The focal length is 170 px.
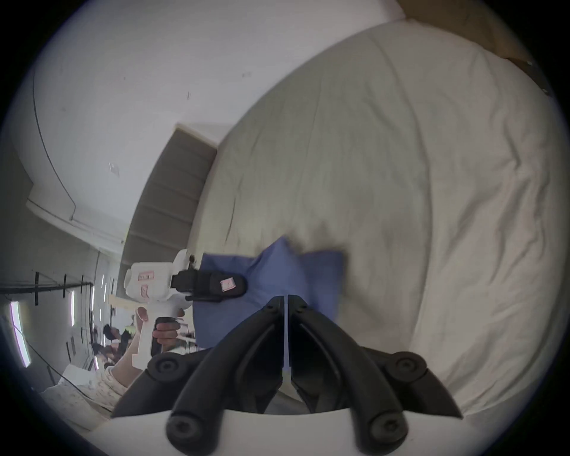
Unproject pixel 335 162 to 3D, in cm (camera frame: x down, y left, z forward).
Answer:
(-11.2, -8.7, 26.7)

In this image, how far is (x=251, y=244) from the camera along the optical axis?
0.372 meters

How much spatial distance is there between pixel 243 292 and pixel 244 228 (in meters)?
0.206

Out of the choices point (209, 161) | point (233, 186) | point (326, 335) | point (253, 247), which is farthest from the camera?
point (209, 161)

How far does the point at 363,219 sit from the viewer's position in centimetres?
20.6

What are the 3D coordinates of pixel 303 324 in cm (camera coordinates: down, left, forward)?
(4.8, -0.9, 7.5)

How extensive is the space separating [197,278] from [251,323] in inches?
7.21

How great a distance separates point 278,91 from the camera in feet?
2.032

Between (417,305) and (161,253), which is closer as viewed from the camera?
(417,305)

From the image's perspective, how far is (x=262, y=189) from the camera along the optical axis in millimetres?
409

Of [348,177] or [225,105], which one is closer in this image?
[348,177]

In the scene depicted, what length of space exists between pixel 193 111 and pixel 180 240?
33.77 inches

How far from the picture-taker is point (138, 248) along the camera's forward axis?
631 mm

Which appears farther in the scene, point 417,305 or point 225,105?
point 225,105

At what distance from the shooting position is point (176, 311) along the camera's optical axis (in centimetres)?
22.9

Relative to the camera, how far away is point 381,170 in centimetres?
20.2

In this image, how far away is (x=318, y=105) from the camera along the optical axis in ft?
1.169

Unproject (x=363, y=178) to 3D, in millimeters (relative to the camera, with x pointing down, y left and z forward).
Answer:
(-72, -114, 221)

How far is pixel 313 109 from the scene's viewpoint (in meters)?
0.369

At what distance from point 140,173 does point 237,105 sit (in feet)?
4.464

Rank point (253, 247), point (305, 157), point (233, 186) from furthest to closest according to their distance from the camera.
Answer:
point (233, 186) > point (253, 247) > point (305, 157)

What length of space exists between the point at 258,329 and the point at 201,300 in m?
0.205

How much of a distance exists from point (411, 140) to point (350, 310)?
9.70 inches
